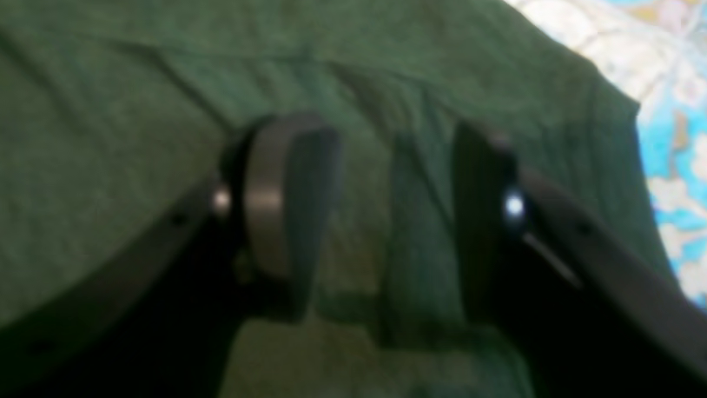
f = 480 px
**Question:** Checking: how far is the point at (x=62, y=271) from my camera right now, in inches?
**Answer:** 8.7 in.

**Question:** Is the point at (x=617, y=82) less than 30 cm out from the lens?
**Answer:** Yes.

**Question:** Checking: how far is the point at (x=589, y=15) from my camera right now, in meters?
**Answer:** 0.167 m.

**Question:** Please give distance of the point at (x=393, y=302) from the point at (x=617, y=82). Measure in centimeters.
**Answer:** 11.9 cm.

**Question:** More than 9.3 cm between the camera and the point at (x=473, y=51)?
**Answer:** Yes.

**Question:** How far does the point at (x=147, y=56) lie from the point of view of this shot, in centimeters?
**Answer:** 20.3 cm.

